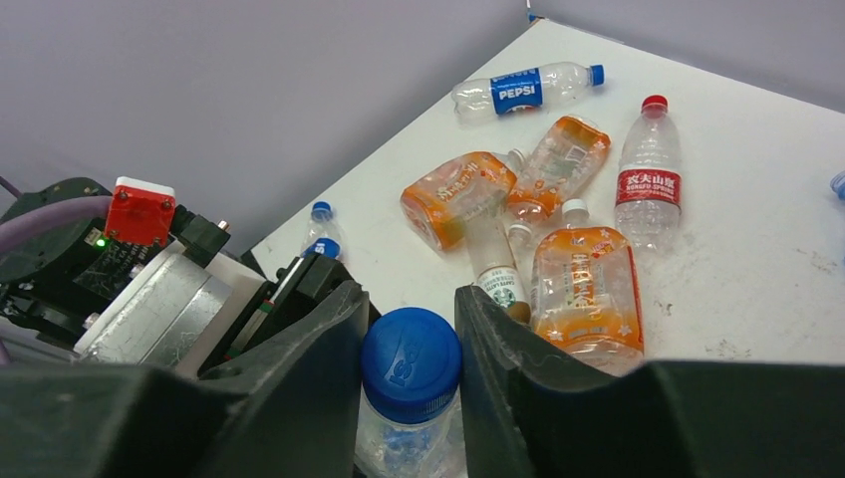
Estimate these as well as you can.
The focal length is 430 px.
Please check if the blue label at column 517, row 87's width goes beyond 4.1 cm. (Y/N)
=> Y
How do the blue cap at column 412, row 346 and the blue-capped Pepsi bottle at column 324, row 236 compare, which is closer to the camera?
=> the blue cap
Checking: how far is the blue label at column 517, row 87 from my camera right now?
=> around 67.0 cm
